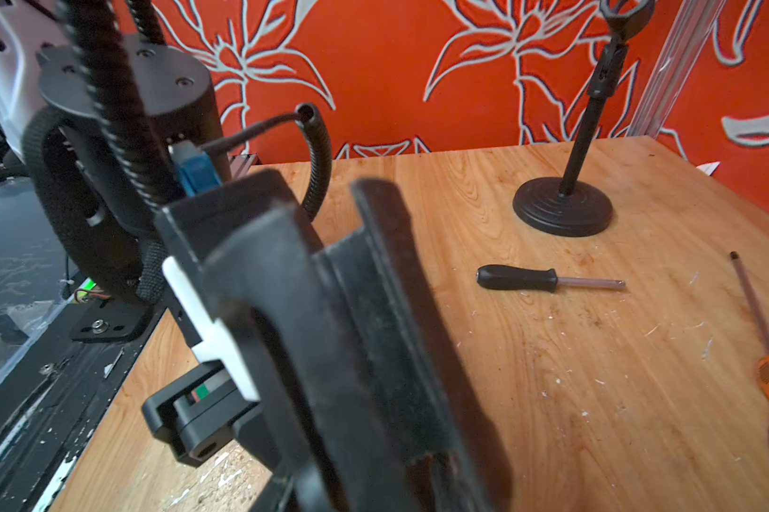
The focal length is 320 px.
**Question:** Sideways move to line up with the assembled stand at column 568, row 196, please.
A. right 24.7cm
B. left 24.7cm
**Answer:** A. right 24.7cm

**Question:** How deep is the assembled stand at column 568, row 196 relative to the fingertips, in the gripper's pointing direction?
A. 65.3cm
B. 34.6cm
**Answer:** B. 34.6cm

